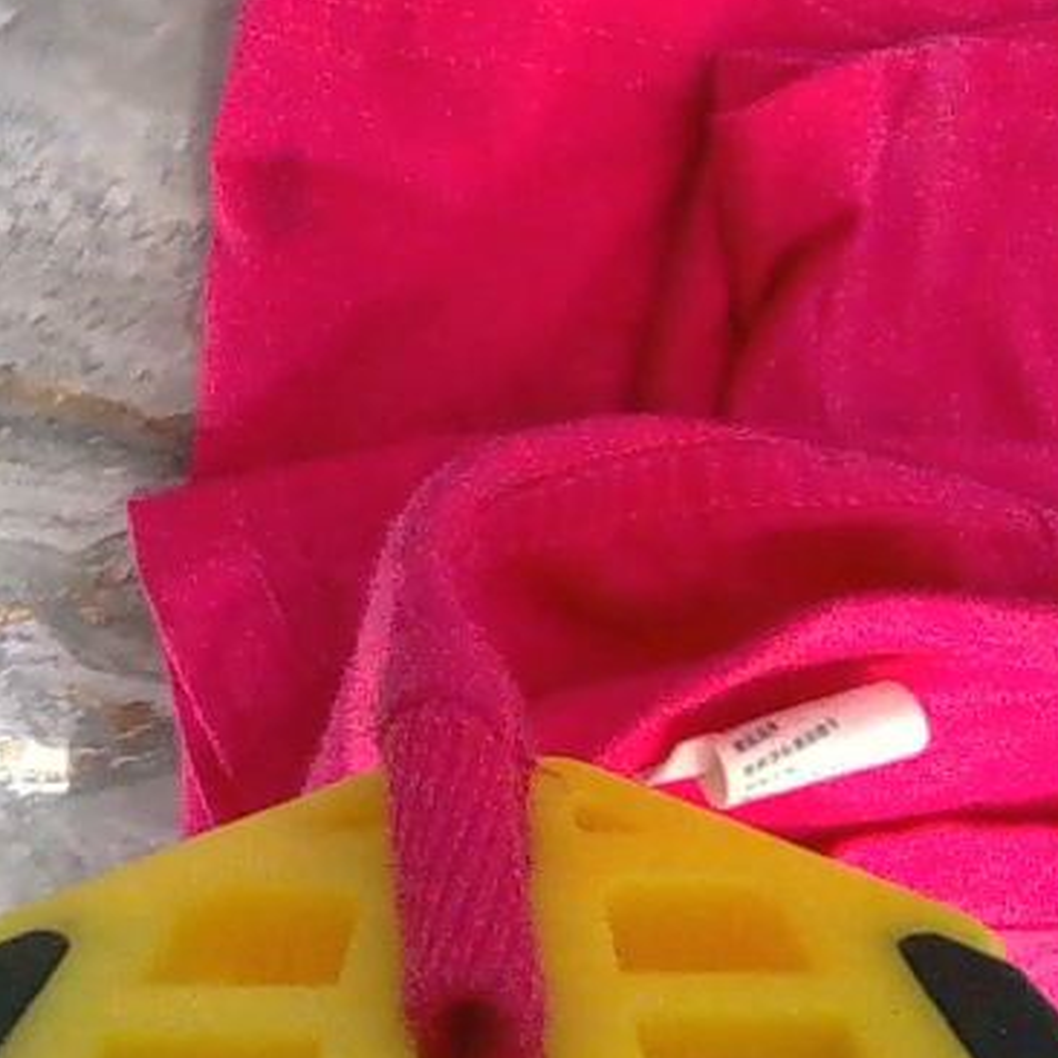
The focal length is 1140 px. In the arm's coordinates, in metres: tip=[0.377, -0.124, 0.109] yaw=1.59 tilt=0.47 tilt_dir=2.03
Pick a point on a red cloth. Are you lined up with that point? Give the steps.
Red cloth: pixel (833, 189)
Where the gripper would land: (247, 508)
Gap right in the image: about 0.105 m
Gap up in the image: about 0.042 m
Image right, in the arm's axes = (cos(yaw), sin(yaw)) = (cos(1.59), sin(1.59)) = (-0.019, 1.000)
Image up, in the arm's axes = (-sin(yaw), cos(yaw)) = (-1.000, -0.019)
Move = gap right * image right + gap up * image up = 0.105 * (-0.019, 1.000) + 0.042 * (-1.000, -0.019) = (-0.044, 0.104) m
Target = tip + move = (0.377, -0.124) + (-0.044, 0.104) = (0.333, -0.020) m
Length of the move = sqrt((-0.044)^2 + 0.104^2) = 0.113 m
Lined up (within 0.02 m)? 0.113 >= 0.02, so no
